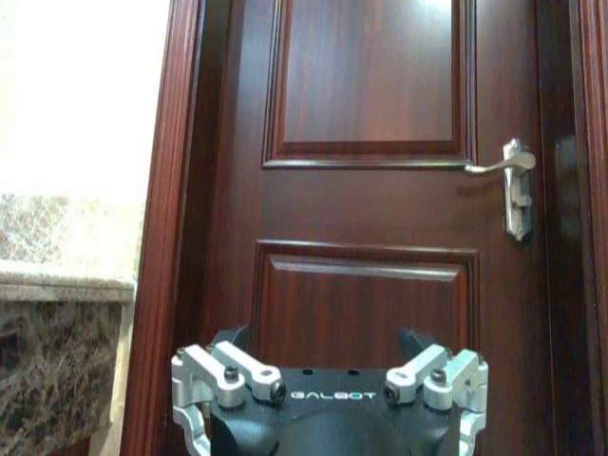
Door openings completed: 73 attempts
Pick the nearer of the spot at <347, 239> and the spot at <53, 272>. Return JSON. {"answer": "spot at <53, 272>"}
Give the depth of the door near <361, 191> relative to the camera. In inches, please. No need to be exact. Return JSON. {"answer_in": 26}
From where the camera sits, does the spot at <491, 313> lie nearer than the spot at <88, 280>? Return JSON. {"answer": false}
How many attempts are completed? 73 attempts have been completed.
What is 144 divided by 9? 16
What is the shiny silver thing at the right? A door handle
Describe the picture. A gripper with silver jaws faces a closed reddish-brown paneled door with a silver handle, next to a pale wall and mottled stone on the left.
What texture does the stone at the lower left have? The stone has a dark, mottled, veined pattern like marble.
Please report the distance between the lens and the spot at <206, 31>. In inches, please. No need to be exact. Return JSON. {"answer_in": 27}
